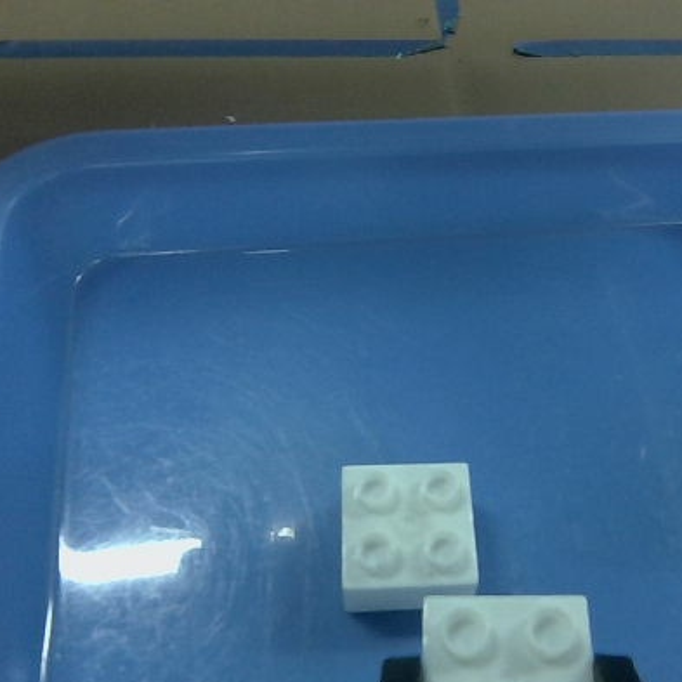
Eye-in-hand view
Measure the width of the block located at <406, 547> from the image. 3.1 cm
Which is farther away in this picture, the tray or the block located at <406, 547>? The tray
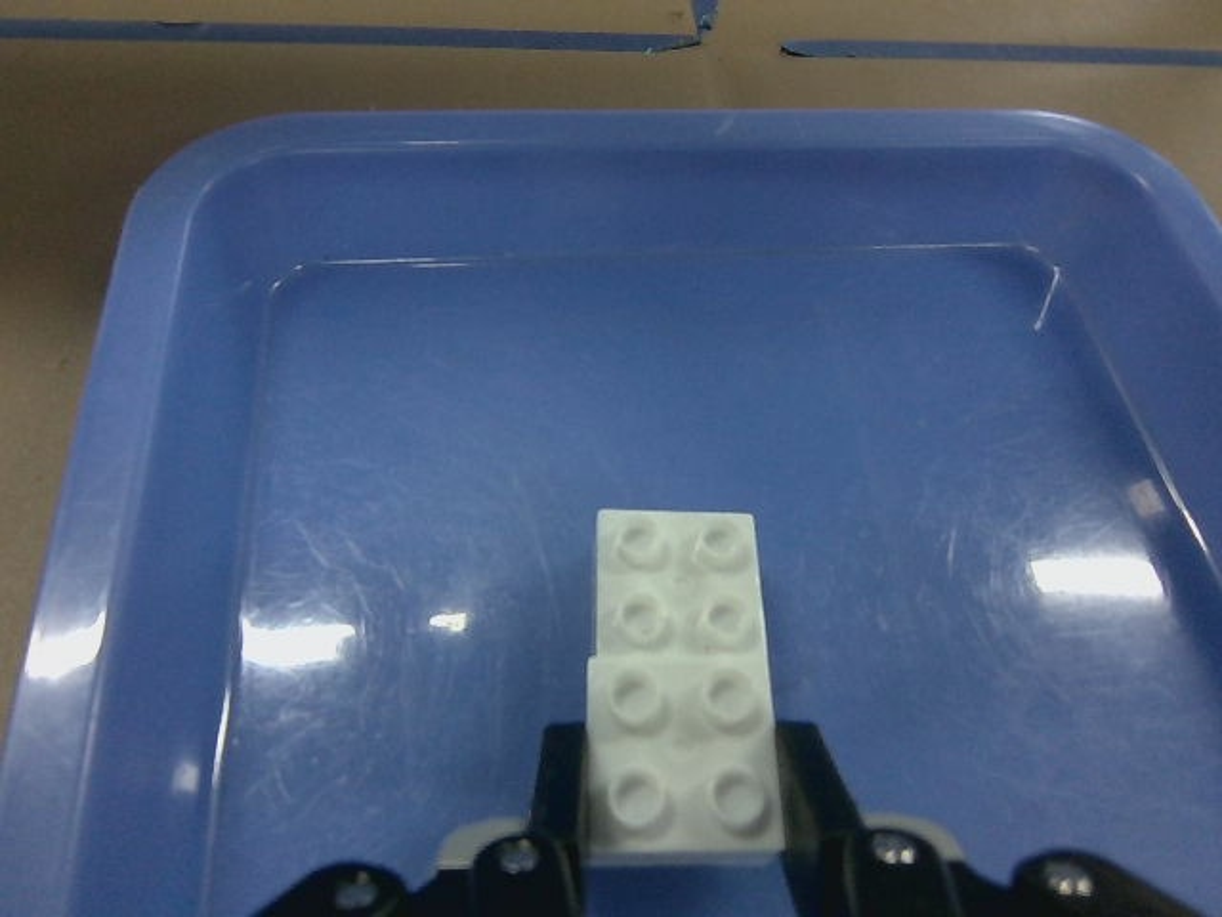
Which is farther away in this picture, the block or the tray? The tray
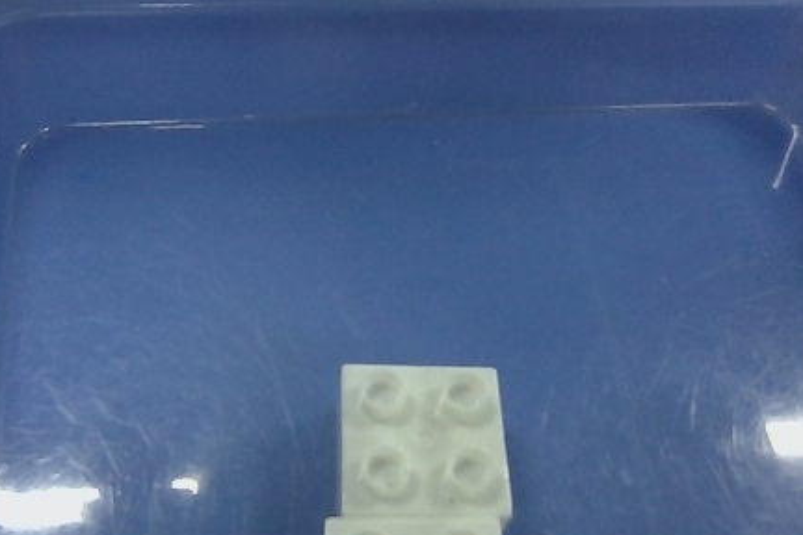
Which is farther away in this picture, the tray or the block located at <424, 428>? The tray
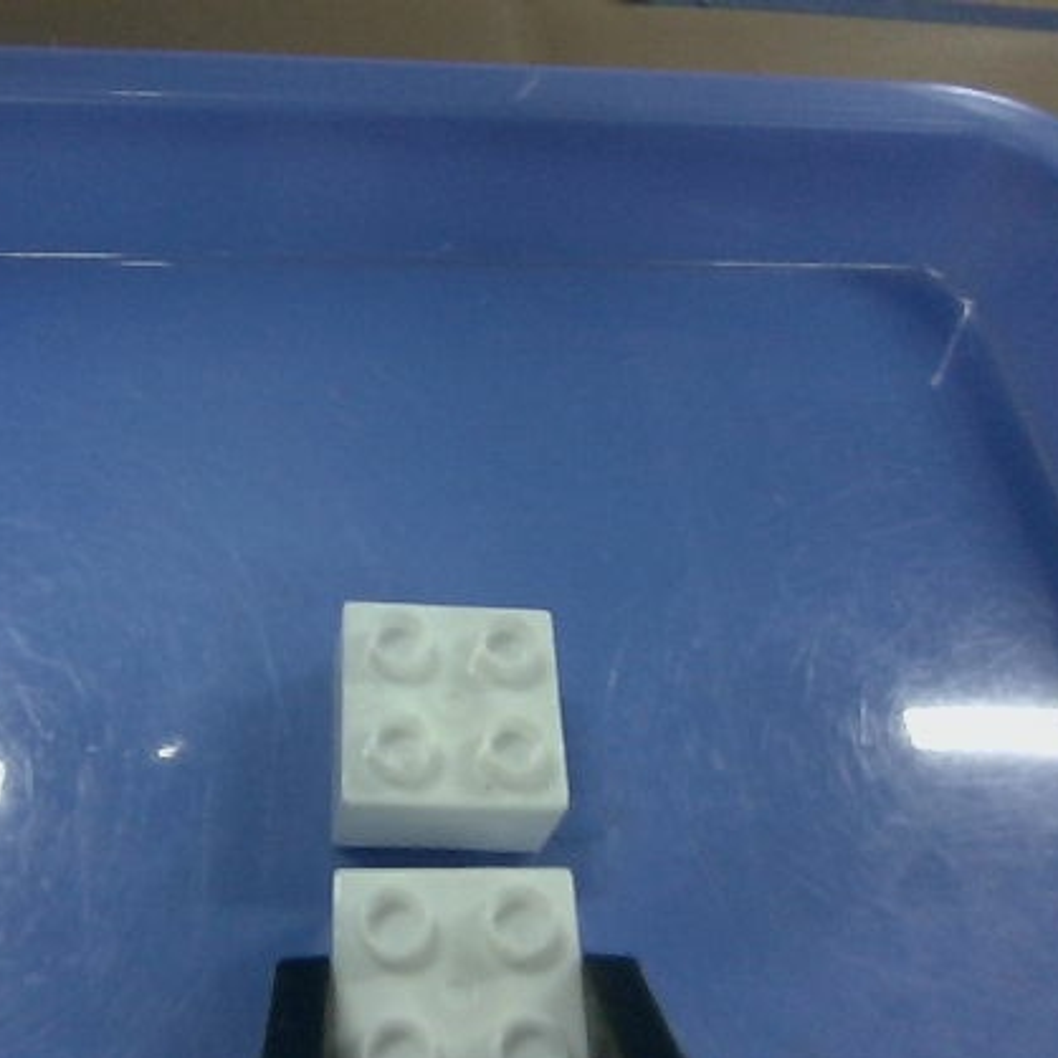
Which is farther away in this picture, the tray or the block located at <451, 758>? The tray
